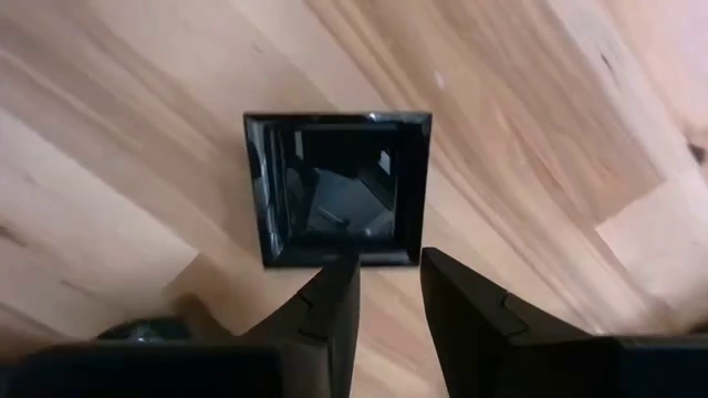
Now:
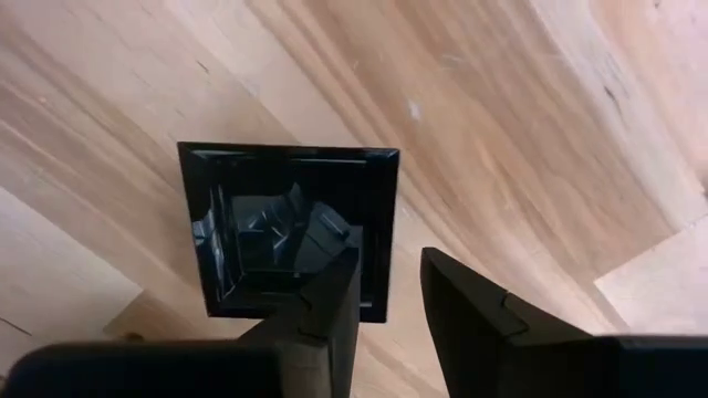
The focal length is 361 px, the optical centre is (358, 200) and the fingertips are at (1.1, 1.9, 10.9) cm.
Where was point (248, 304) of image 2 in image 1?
[299, 260]
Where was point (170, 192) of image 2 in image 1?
[225, 160]
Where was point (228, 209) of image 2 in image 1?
[280, 172]
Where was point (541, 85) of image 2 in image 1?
[547, 54]
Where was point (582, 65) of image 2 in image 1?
[581, 36]
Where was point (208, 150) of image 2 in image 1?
[264, 120]
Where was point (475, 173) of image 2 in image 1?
[491, 132]
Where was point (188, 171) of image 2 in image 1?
[250, 137]
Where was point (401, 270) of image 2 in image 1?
[431, 228]
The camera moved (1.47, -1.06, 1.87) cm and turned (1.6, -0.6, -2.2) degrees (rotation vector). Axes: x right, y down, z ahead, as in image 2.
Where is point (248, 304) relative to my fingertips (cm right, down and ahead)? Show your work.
Same point in image 1: (299, 260)
Lens distortion: small
With the camera's turn undone = (299, 260) rotated by (-1.6, 0.6, 2.2) degrees = (300, 268)
Shift in x = 300 - 248 = 52 px
Pixels from centre = 300 - 358 = -58 px
Depth = (focal length * move right - pixels from centre * move ahead) / shift = (361 * 1.47 - (-58) * 1.87) / 52 = (530.67 - (-108.46)) / 52 = 639.13 / 52 = 12.3 cm
Right of the camera = (x - centre x) * depth / focal length = (248 - 358) * 12.3 / 361 = -3.7 cm
Down from the camera = (y - centre y) * depth / focal length = (304 - 200) * 12.3 / 361 = 3.5 cm
From the fingertips = (right, down, depth) - fingertips = (-3.7, 3.5, 12.3) - (1.1, 1.9, 10.9) = (-4.8, 1.6, 1.4) cm
Between the fingers? no
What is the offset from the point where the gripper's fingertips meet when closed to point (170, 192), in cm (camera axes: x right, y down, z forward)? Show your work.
Same point in image 1: (225, 160)
Lens distortion: small
With the camera's turn undone = (225, 160) rotated by (-1.6, 0.6, 2.2) degrees = (231, 165)
Shift in x = 231 - 170 = 61 px
Pixels from centre = 231 - 358 = -127 px
Depth = (focal length * move right - pixels from centre * move ahead) / shift = (361 * 1.47 - (-127) * 1.87) / 61 = (530.67 - (-237.49)) / 61 = 768.16 / 61 = 12.6 cm
Right of the camera = (x - centre x) * depth / focal length = (170 - 358) * 12.6 / 361 = -6.6 cm
Down from the camera = (y - centre y) * depth / focal length = (192 - 200) * 12.6 / 361 = -0.3 cm
From the fingertips = (right, down, depth) - fingertips = (-6.6, -0.3, 12.6) - (1.1, 1.9, 10.9) = (-7.7, -2.2, 1.7) cm
Between the fingers? no
